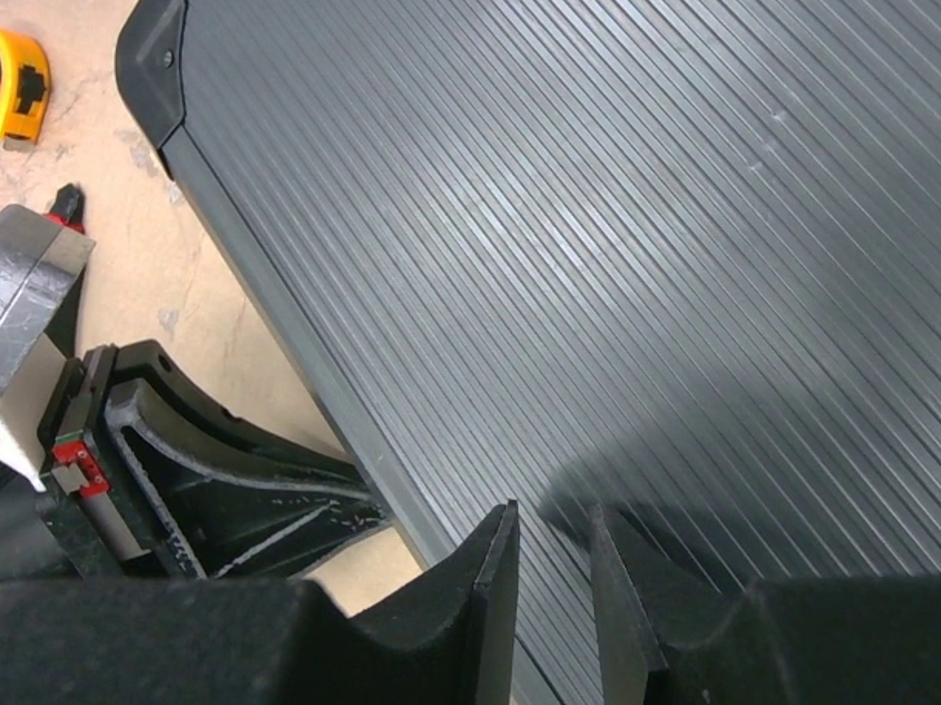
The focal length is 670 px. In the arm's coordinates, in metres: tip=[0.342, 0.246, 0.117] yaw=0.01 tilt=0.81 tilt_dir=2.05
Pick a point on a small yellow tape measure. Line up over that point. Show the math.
Small yellow tape measure: pixel (5, 73)
Spot straight below the gripper: (575, 496)
Offset right in the image ≈ -0.383 m
Offset up in the image ≈ 0.183 m
Image right, in the arm's axes = (cos(yaw), sin(yaw)) = (cos(0.01), sin(0.01)) = (1.000, 0.010)
Image up, in the arm's axes = (-sin(yaw), cos(yaw)) = (-0.010, 1.000)
Move = offset right * image right + offset up * image up = -0.383 * (1.000, 0.010) + 0.183 * (-0.010, 1.000) = (-0.385, 0.179) m
Target = tip + move = (0.342, 0.246) + (-0.385, 0.179) = (-0.043, 0.425) m
Distance to move = sqrt((-0.385)^2 + 0.179^2) = 0.425 m
Lined up already (within 0.02 m)? 0.425 >= 0.02, so no
